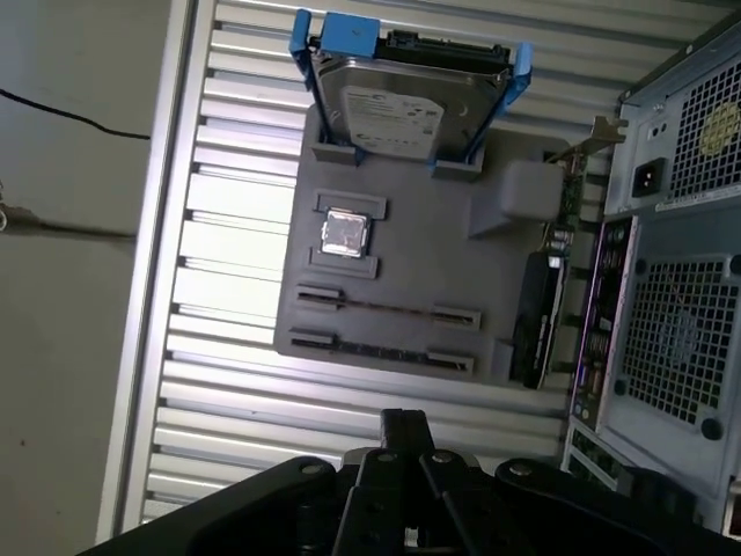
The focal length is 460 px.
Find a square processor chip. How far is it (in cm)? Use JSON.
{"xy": [345, 228], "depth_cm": 35.8}
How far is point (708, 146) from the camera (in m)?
0.279
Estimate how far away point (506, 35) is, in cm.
37.4
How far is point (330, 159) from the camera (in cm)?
35.6
